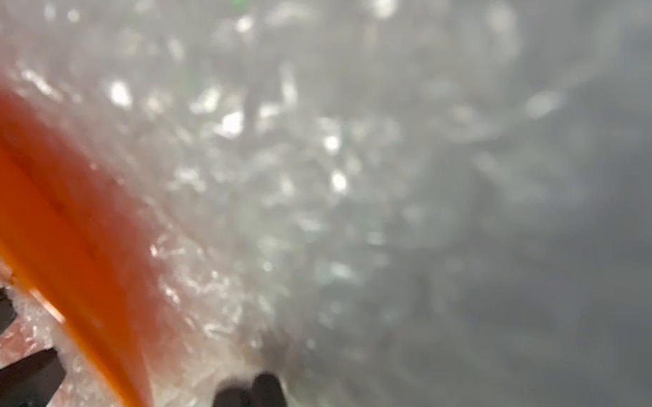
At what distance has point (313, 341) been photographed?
0.093 m

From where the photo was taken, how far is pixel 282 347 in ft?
0.328

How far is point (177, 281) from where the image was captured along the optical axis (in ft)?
0.334

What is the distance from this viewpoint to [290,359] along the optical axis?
0.334 ft

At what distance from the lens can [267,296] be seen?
0.298ft

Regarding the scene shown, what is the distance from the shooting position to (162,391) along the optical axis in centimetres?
14.5
